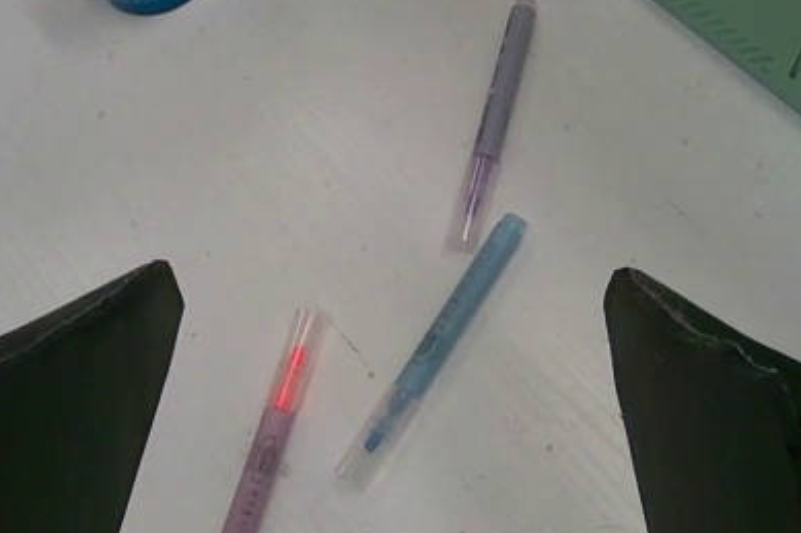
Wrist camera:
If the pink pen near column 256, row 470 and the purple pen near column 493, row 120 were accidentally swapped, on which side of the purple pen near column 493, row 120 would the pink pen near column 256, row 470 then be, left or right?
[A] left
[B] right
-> B
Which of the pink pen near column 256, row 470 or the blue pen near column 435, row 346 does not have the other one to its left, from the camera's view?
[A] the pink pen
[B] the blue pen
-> A
